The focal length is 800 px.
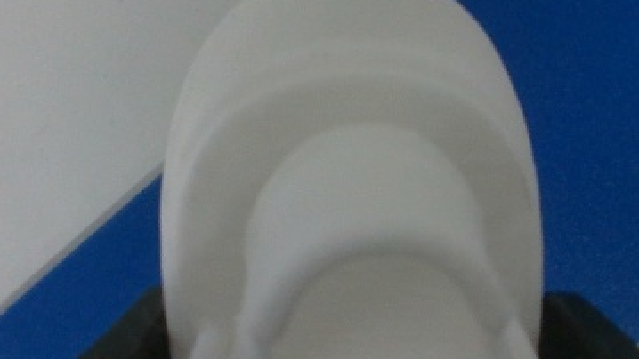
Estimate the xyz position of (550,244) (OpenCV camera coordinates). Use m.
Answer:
(0.054, 0.015, 0.190)

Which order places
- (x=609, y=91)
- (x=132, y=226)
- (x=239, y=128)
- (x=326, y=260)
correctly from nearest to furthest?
(x=326, y=260) → (x=239, y=128) → (x=609, y=91) → (x=132, y=226)

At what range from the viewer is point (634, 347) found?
3.98 inches

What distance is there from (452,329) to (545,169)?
9.7cm

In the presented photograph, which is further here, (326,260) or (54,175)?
(54,175)

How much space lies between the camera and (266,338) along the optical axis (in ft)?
0.306

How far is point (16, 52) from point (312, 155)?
85 mm

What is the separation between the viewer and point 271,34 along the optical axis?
0.176 meters

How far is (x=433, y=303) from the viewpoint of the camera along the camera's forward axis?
0.093 metres

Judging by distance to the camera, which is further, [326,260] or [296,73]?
[296,73]

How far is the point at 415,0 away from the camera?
17.5 centimetres

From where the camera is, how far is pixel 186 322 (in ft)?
0.352

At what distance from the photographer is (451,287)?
9.3cm

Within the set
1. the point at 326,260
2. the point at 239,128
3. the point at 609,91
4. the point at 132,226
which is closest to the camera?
the point at 326,260

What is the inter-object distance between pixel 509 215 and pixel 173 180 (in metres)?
0.079

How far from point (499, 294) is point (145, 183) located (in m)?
0.114

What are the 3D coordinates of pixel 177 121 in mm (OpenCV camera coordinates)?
(-33, -13, 186)

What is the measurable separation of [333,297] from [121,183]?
0.117 metres

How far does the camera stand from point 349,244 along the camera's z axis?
89 mm

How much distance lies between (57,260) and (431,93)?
0.387ft

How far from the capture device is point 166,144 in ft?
0.629

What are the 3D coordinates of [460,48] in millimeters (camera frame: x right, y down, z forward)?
(31, -29, 176)

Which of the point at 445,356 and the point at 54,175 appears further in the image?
the point at 54,175
